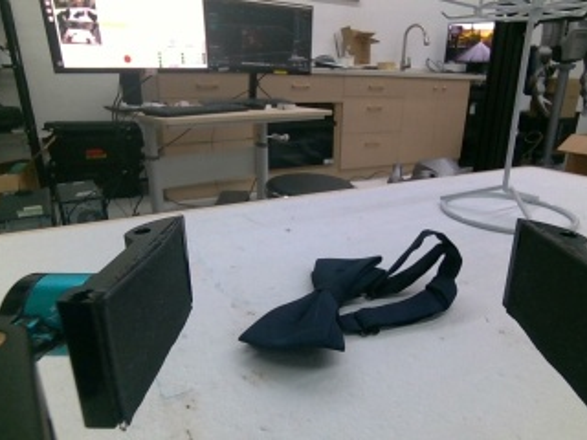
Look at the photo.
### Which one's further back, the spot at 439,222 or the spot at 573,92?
The spot at 573,92

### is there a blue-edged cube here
No

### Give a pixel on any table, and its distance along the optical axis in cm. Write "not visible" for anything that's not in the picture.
470,365, 20.0 centimeters

